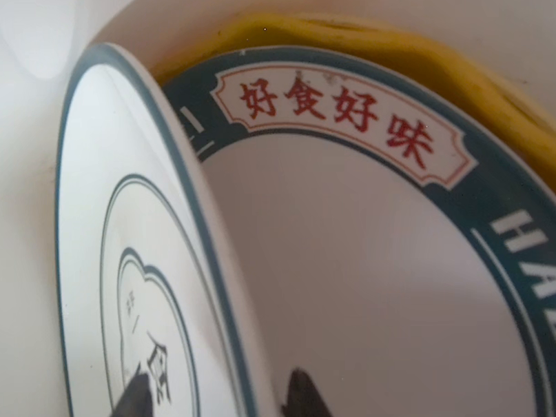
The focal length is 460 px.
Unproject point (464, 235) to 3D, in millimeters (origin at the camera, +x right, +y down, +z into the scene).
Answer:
(46, 5, 128)

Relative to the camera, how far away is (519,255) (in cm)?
11.9

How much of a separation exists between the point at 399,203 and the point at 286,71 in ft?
0.151

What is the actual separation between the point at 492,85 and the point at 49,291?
0.611ft

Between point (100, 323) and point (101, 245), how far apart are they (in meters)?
0.029

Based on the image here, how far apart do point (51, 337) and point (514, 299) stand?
0.177 metres

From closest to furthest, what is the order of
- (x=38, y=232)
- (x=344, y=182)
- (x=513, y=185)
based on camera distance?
(x=513, y=185), (x=344, y=182), (x=38, y=232)

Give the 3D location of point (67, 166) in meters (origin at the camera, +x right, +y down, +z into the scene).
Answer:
(-0.073, -0.014, 0.153)

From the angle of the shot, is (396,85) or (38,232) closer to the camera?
(396,85)

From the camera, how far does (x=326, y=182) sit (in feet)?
0.470

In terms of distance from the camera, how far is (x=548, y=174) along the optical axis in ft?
0.368

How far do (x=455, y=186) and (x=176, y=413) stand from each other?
0.087 metres

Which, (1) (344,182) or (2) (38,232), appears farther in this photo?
(2) (38,232)

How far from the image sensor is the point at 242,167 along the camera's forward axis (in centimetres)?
15.3

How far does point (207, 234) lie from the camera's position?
79 millimetres

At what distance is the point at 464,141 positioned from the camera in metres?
0.114

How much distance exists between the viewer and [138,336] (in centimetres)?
13.8

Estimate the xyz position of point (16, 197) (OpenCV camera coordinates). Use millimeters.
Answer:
(-113, -5, 189)

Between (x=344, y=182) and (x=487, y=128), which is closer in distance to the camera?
(x=487, y=128)

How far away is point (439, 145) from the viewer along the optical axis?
0.118 m

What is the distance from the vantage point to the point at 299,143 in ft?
0.458

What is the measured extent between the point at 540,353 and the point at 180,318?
86 mm

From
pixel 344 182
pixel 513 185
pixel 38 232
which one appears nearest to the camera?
pixel 513 185
